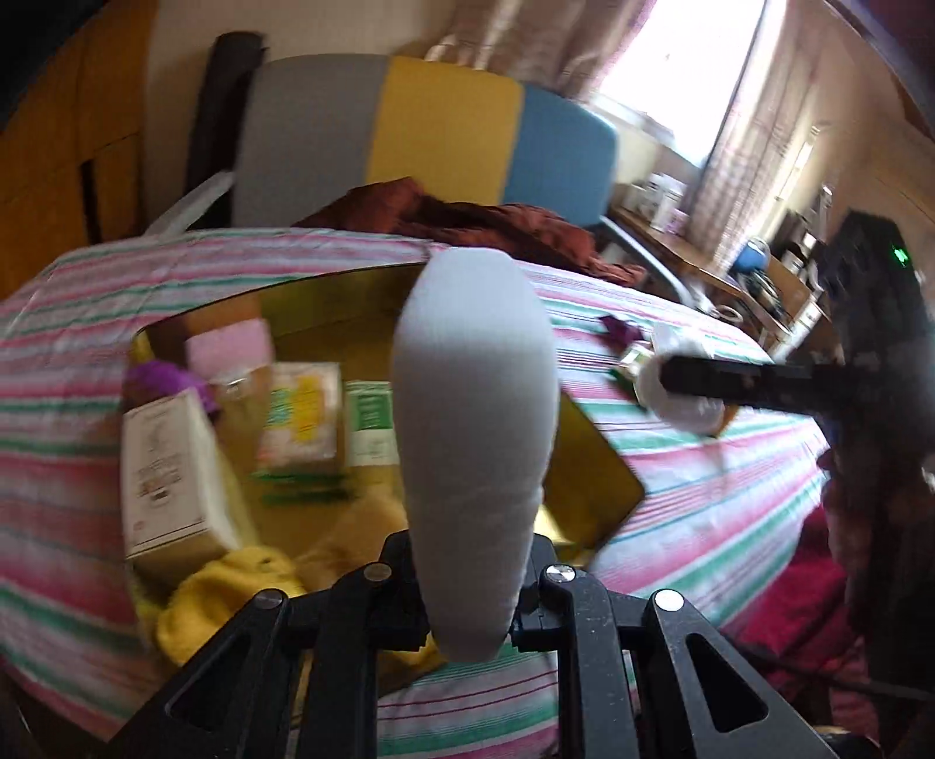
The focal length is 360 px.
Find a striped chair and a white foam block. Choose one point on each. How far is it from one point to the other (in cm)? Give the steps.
Striped chair: at (432, 129), depth ≈ 73.2 cm
White foam block: at (474, 420), depth ≈ 4.3 cm
Offset across the image ≈ 73.9 cm
Depth offset = 73.2 − 4.3 = 68.9 cm
Distance = √(offset across the image² + depth offset²) = √(73.9² + 68.9²) = 101.0 cm
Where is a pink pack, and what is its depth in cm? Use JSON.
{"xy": [231, 345], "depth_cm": 22.3}
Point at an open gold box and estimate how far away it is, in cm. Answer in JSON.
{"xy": [589, 474], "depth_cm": 23.7}
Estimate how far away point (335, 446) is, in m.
0.21
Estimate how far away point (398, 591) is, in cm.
7.5
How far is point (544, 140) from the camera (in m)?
0.81
